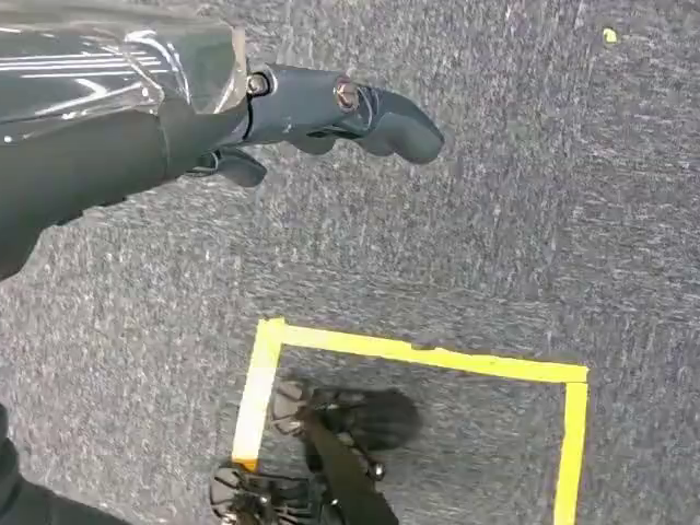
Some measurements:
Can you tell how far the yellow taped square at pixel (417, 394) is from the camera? The yellow taped square at pixel (417, 394) sits about 39.8 cm away.
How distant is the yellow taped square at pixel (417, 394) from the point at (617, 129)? About 26.0 cm, straight-line.
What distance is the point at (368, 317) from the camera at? Roughly 39.1 cm.
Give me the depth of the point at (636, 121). 37.3 cm from the camera.
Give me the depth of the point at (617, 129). Approximately 37.4 cm.
